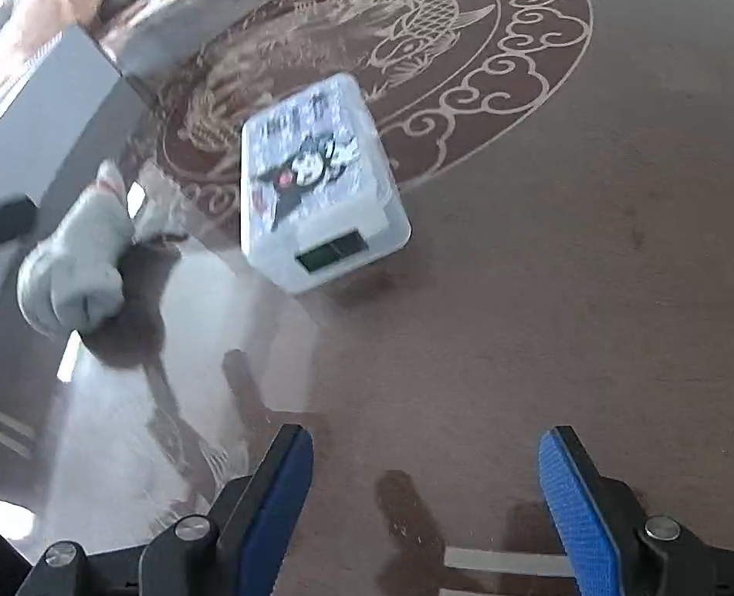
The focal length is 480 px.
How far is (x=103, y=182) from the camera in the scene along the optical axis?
9.60 inches

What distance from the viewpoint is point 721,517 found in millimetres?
93

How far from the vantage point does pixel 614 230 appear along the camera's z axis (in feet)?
0.48

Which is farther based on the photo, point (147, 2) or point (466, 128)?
point (147, 2)

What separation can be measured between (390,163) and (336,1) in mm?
221

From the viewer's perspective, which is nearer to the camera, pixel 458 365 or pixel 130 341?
pixel 458 365

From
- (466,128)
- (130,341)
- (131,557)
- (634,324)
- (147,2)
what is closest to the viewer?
(131,557)

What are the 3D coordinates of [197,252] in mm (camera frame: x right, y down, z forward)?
(-87, -23, 230)

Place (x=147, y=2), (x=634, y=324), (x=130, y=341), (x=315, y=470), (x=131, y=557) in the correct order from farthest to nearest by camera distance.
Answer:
(x=147, y=2), (x=130, y=341), (x=315, y=470), (x=634, y=324), (x=131, y=557)

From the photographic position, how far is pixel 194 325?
206 mm

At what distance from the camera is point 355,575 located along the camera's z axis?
0.13 metres

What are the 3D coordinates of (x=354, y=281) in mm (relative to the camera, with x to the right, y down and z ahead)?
(-5, -6, 181)

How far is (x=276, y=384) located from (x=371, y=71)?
0.596ft

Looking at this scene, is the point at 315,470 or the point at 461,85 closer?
the point at 315,470

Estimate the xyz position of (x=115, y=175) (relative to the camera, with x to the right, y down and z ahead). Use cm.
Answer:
(-15.3, -7.4, 25.1)

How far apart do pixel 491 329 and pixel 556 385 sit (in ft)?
0.09

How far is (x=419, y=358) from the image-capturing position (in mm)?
155

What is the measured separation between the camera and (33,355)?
0.879ft

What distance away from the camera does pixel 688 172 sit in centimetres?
14.4

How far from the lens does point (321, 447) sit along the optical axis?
0.15 meters

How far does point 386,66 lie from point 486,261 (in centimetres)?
15.0

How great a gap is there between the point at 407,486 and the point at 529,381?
0.05m

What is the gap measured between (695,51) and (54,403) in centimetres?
39.6
